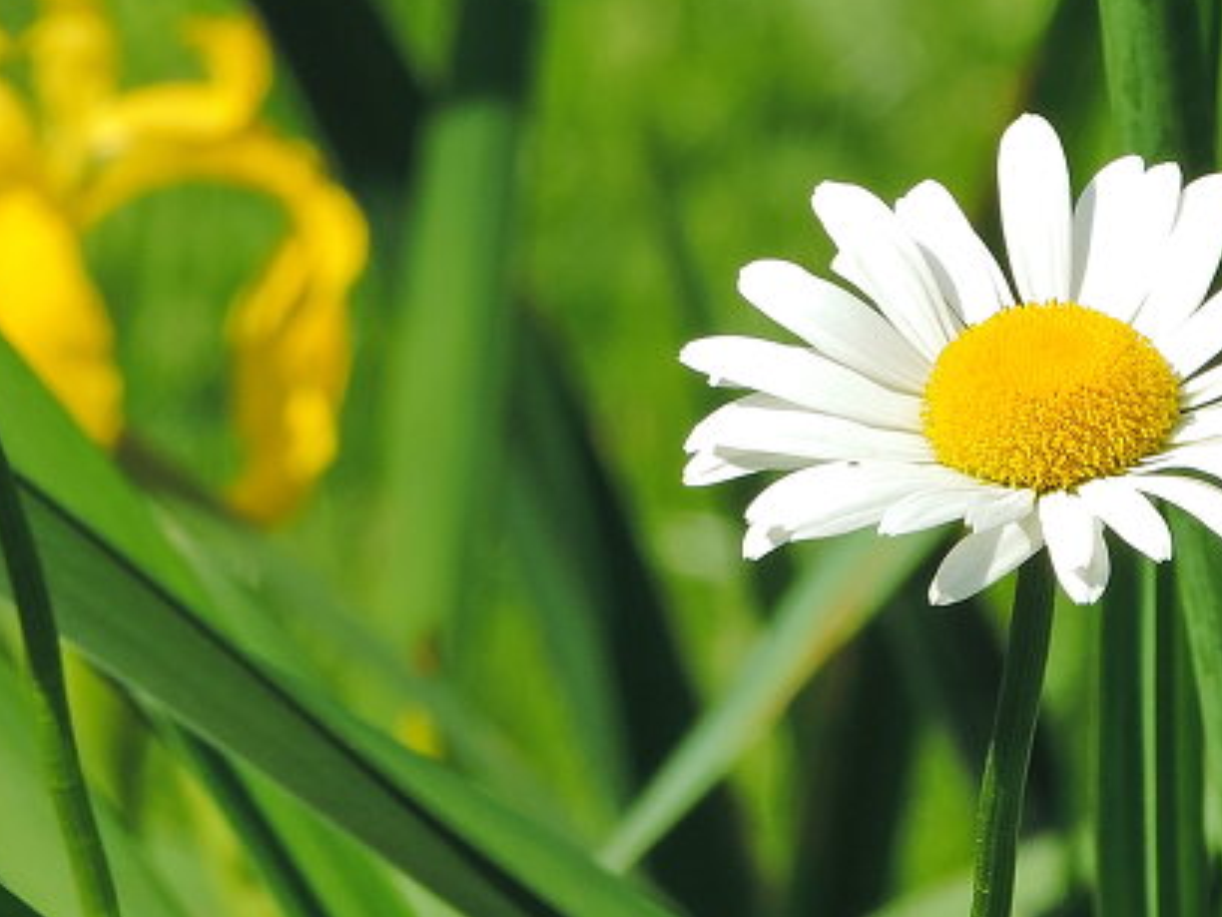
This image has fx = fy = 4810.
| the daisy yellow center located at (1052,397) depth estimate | 36 centimeters. |
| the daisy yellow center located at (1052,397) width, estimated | 2 centimeters. |
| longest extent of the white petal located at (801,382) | 2 centimeters. |
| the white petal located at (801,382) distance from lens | 36 centimeters. |
